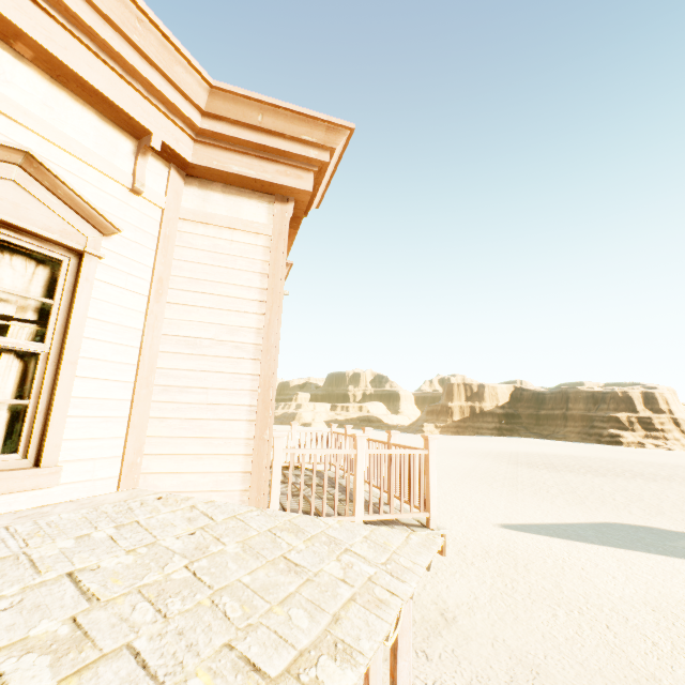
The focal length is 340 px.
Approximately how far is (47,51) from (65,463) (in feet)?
10.1

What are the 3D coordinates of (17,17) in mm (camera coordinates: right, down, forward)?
(-2225, -2225, 2346)

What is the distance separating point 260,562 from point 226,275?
270cm

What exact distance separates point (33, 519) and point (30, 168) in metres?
2.47

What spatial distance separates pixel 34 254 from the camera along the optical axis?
8.82ft

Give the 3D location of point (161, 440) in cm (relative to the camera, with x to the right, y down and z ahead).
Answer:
(-171, 92, 322)

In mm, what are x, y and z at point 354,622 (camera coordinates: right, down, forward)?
(79, 1788, 2188)

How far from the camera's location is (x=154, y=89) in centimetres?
313

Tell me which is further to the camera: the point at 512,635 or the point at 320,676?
the point at 512,635

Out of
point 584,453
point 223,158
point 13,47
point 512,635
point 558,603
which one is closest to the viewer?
point 13,47

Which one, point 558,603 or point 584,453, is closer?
point 558,603

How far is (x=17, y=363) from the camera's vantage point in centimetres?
261

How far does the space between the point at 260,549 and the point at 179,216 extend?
10.8 ft

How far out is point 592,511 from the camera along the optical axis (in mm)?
19000

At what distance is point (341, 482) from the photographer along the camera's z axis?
21.4 ft

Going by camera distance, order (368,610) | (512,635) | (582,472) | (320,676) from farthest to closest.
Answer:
(582,472) > (512,635) > (368,610) > (320,676)

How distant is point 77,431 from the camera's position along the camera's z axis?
8.89ft

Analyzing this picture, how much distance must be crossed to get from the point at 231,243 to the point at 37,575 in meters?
3.07

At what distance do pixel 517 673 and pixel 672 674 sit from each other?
309 cm

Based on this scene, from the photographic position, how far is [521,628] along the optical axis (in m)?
7.95

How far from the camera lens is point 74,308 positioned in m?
2.71

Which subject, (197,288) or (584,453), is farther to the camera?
(584,453)

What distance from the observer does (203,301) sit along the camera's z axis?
11.7 feet
